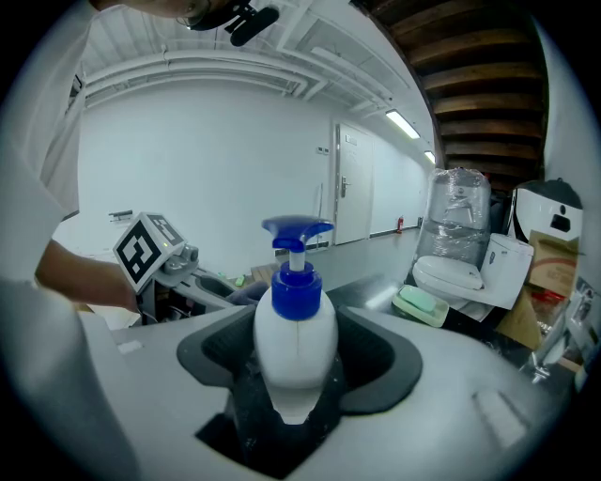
Prompt: Measure the surface at (208,256) to the white soap dispenser at (295,353), straight line. I need it in feet.
Response: A string stretched from the surface at (208,256) to the white soap dispenser at (295,353) would measure 5.9 feet.

Prompt: Determine whether the surface at (201,248) is located at a distance greater than 2 feet from the camera. Answer yes or no.
Response: yes

Prompt: Which is the far one, the surface at (208,256) or the white soap dispenser at (295,353)?
Response: In this photo, of the surface at (208,256) and the white soap dispenser at (295,353), the more distant one is the surface at (208,256).

